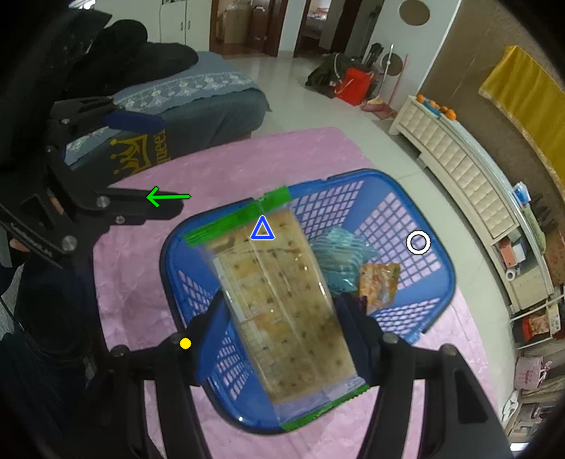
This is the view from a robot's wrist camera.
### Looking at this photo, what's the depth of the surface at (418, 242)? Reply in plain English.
The distance from the camera to the surface at (418, 242) comes out to 22.3 cm.

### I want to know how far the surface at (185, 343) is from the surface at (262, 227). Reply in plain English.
A string stretched from the surface at (185, 343) to the surface at (262, 227) would measure 7.3 cm.

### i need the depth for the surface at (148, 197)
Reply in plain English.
The depth at the surface at (148, 197) is 9.2 cm.

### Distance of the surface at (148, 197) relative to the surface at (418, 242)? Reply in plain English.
In the real scene, the surface at (418, 242) and the surface at (148, 197) are separated by 26.5 cm, point to point.

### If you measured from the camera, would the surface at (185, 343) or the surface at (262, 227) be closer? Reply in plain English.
Of the surface at (185, 343) and the surface at (262, 227), the camera is closer to the surface at (185, 343).

